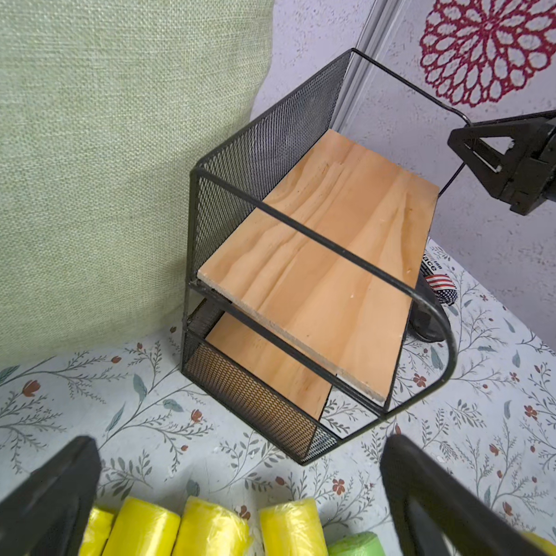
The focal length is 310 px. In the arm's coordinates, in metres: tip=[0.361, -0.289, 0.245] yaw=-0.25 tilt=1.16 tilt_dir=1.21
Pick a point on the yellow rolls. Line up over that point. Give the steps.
Yellow rolls: pixel (210, 527)
Going straight down, the gripper lands at: (189, 507)
Offset right in the image ≈ 0.017 m
Offset up in the image ≈ -0.013 m
Image right, in the arm's axes = (cos(yaw), sin(yaw)) = (cos(-0.25), sin(-0.25)) = (0.969, -0.247)
Image up, in the arm's axes = (-sin(yaw), cos(yaw)) = (0.247, 0.969)
Move = offset right × image right + offset up × image up = 0.017 × (0.969, -0.247) + (-0.013) × (0.247, 0.969) = (0.013, -0.017) m
Goal = tip + move = (0.361, -0.289) + (0.013, -0.017) = (0.374, -0.306) m
Length of the move = √(0.013² + (-0.017)²) = 0.021 m
Already lined up (within 0.02 m)? 0.021 ≥ 0.02, so no
